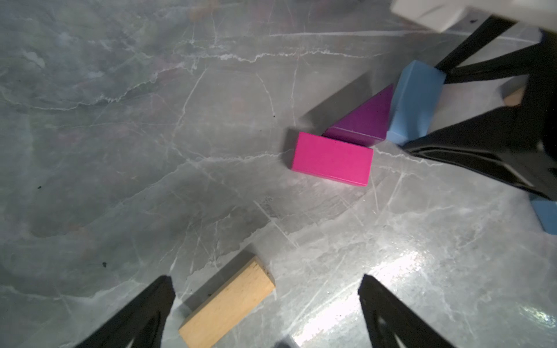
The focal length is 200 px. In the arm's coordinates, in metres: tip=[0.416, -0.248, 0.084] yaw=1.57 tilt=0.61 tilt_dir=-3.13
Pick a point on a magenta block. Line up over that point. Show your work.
Magenta block: at (329, 158)
Going straight down, the gripper lands at: (271, 251)
Offset right in the image ≈ 0.047 m
Offset up in the image ≈ 0.070 m
Image right, in the arm's axes = (cos(yaw), sin(yaw)) = (cos(1.57), sin(1.57)) = (0.001, 1.000)
Image up, in the arm's axes = (-sin(yaw), cos(yaw)) = (-1.000, 0.001)
Move = offset right · image right + offset up · image up = 0.047 · (0.001, 1.000) + 0.070 · (-1.000, 0.001) = (-0.070, 0.047) m
Target = tip + move = (0.416, -0.248) + (-0.070, 0.047) = (0.346, -0.201) m
Length of the move = √((-0.070)² + 0.047²) = 0.084 m
Lined up already (within 0.02 m)? 0.084 ≥ 0.02, so no
